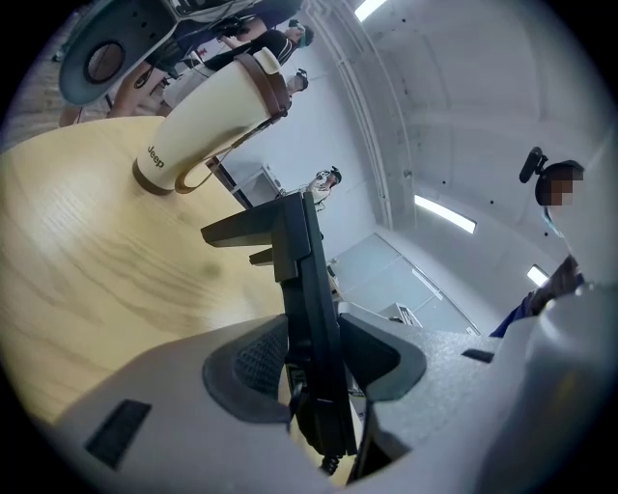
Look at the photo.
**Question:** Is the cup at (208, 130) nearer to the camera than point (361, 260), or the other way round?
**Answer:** cup at (208, 130)

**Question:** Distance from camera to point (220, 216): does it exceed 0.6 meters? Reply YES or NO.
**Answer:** NO.

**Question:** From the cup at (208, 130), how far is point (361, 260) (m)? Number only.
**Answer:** 3.67

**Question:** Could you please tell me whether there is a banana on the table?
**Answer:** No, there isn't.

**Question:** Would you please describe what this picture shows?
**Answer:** A fisheye view shows a gripper with a black object between its jaws beside a wooden table holding a cream Jeep tumbler, with several people in a white room behind.

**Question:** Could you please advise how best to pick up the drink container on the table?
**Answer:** Hold its handle and keep it upright.

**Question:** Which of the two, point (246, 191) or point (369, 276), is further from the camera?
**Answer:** point (369, 276)

